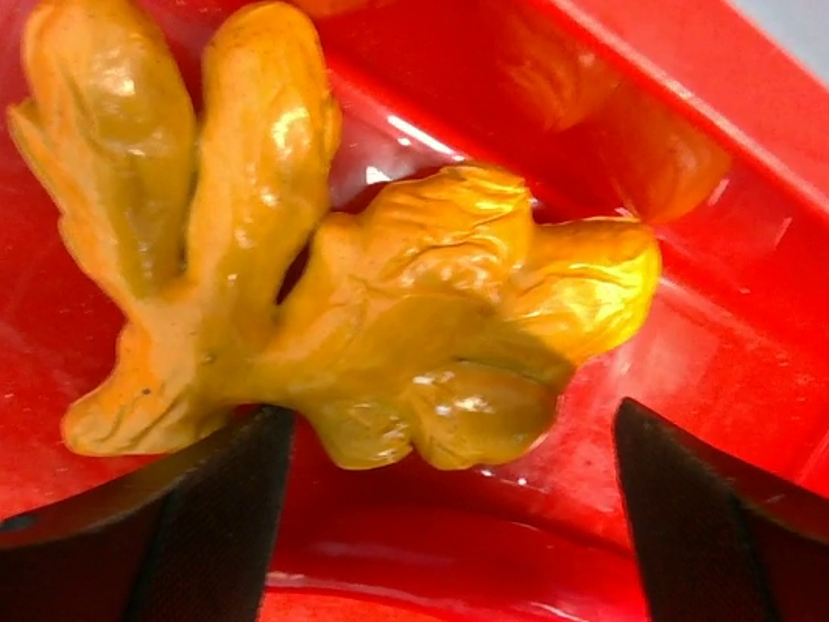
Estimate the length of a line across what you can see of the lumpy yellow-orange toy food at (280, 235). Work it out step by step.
Physical size ≈ 12.2 cm
Endpoints: (62, 231), (655, 242)
Size in pixels = √((655 − 62)² + (242 − 231)²) = 593 px
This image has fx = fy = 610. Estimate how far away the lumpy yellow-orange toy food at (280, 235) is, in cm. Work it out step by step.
Depth = focal length × physical size ÷ size in pixels = 610 × 12.2 ÷ 593 = 12.5 cm
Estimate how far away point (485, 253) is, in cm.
12.7
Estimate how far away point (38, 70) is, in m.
0.11
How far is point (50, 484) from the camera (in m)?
0.14
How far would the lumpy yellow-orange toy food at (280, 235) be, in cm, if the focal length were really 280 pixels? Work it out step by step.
Depth = focal length × physical size ÷ size in pixels = 280 × 12.2 ÷ 593 = 5.8 cm
